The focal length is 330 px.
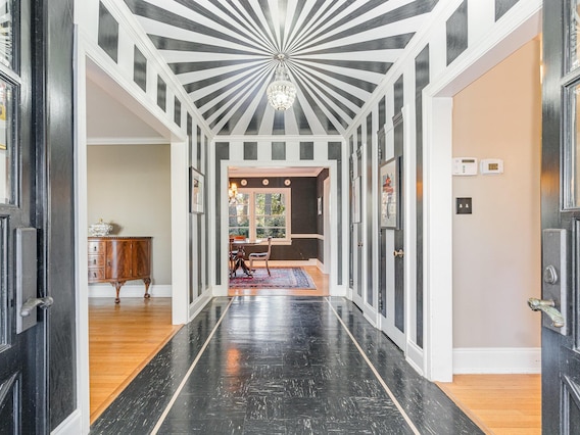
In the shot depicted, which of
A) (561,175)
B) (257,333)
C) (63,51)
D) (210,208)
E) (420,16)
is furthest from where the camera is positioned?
(210,208)

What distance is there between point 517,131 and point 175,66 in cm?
294

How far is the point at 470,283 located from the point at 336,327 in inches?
60.9

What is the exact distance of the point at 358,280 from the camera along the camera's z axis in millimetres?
4617

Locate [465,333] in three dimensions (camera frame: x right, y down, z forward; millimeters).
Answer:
(1378, 913, 2626)

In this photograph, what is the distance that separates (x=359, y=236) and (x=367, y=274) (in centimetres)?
60

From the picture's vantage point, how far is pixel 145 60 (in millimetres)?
2621

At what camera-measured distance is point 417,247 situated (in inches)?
104

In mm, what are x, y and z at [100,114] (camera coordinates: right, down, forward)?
(-2307, -1249, 3972)

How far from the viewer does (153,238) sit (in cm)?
526

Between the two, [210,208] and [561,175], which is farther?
[210,208]

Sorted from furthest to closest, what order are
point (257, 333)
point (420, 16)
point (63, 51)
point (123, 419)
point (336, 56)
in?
point (257, 333)
point (336, 56)
point (420, 16)
point (123, 419)
point (63, 51)

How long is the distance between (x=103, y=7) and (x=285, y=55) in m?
1.42

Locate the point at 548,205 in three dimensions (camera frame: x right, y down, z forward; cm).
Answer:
(94, -4, 122)

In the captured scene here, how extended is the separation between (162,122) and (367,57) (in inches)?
75.9

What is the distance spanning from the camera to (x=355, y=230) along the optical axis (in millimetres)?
4820

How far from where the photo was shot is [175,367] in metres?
2.62

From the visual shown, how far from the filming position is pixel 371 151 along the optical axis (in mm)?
3904

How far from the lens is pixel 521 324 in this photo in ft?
8.63

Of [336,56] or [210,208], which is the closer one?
[336,56]

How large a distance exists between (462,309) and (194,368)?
7.09ft

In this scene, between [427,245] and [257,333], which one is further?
[257,333]

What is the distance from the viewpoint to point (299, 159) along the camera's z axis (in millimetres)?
5363
